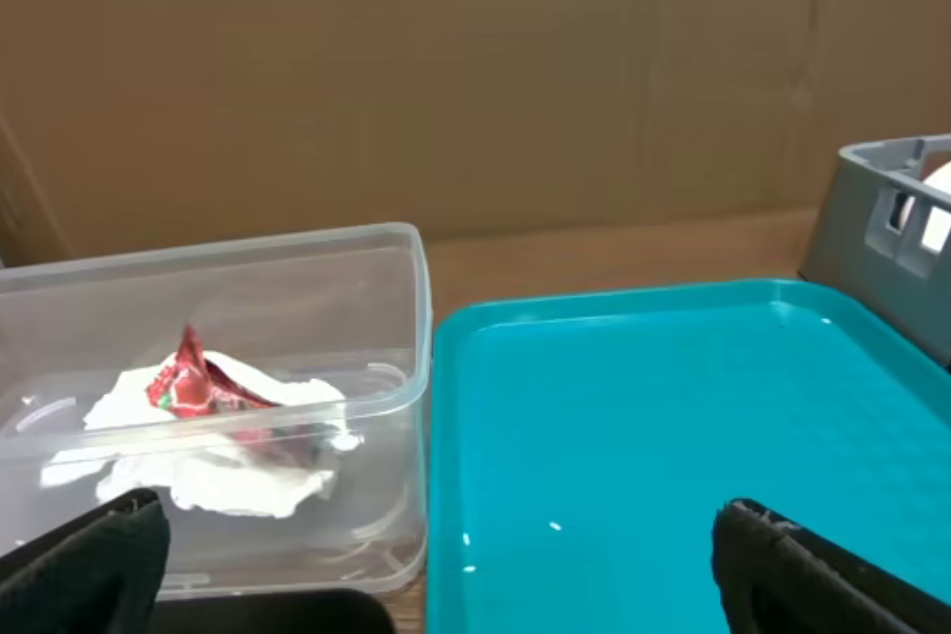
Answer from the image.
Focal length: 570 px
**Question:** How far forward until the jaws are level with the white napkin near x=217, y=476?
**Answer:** 5.2 inches.

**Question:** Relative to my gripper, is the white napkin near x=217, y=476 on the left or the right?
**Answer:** Left.

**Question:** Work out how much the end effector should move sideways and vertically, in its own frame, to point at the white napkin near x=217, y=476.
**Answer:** 4.1 inches to the left, then 4.3 inches down.

